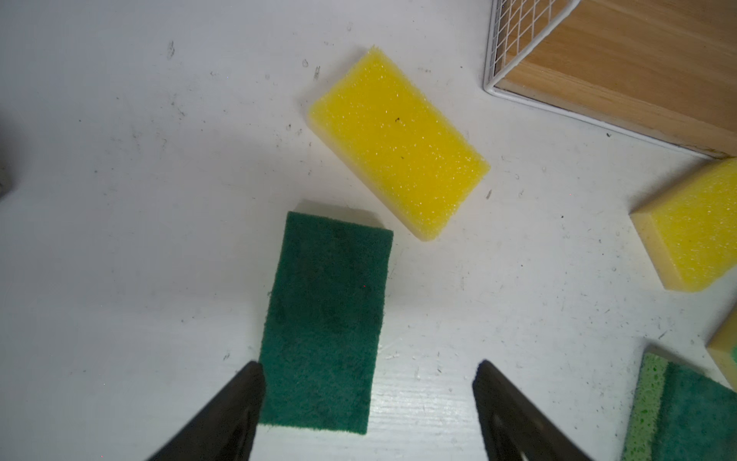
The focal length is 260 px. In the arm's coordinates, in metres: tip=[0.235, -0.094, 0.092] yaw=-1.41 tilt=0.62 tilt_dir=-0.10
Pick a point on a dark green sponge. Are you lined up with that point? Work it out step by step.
Dark green sponge: at (325, 319)
Spot straight below the gripper: (345, 329)
Error right in the image ≈ -0.011 m
Error up in the image ≈ 0.006 m
Image right, in the arm's axes = (cos(yaw), sin(yaw)) = (cos(-1.41), sin(-1.41)) = (0.160, -0.987)
Image up, in the arm's axes = (-sin(yaw), cos(yaw)) = (0.987, 0.160)
Move = error right * image right + error up * image up = -0.011 * (0.160, -0.987) + 0.006 * (0.987, 0.160) = (0.004, 0.012) m
Goal = tip + move = (0.235, -0.094) + (0.004, 0.012) = (0.239, -0.082) m
Length of the move = sqrt(0.004^2 + 0.012^2) = 0.013 m
Lined up (within 0.02 m)? 0.013 < 0.02, so yes
